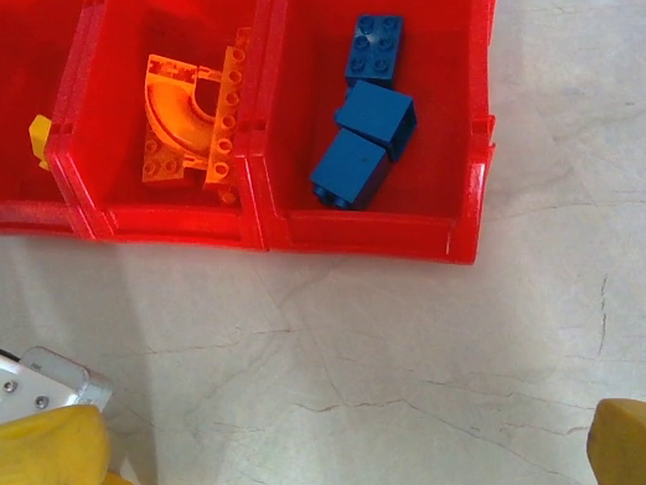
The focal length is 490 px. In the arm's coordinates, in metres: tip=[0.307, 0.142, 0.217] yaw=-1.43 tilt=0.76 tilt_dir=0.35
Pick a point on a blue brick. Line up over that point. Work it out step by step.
Blue brick: at (382, 114)
Where the gripper would land: (412, 401)
Gap right in the picture ≈ -0.007 m
Gap up in the picture ≈ 0.166 m
Picture right, in the arm's axes = (cos(yaw), sin(yaw)) = (cos(-1.43), sin(-1.43)) = (0.140, -0.990)
Picture up, in the arm's axes = (-sin(yaw), cos(yaw)) = (0.990, 0.140)
Move = gap right * picture right + gap up * picture up = -0.007 * (0.140, -0.990) + 0.166 * (0.990, 0.140) = (0.163, 0.030) m
Goal = tip + move = (0.307, 0.142) + (0.163, 0.030) = (0.470, 0.172) m
Length of the move = sqrt(0.163^2 + 0.030^2) = 0.166 m
Lined up to begin with (within 0.02 m)? 0.166 >= 0.02, so no
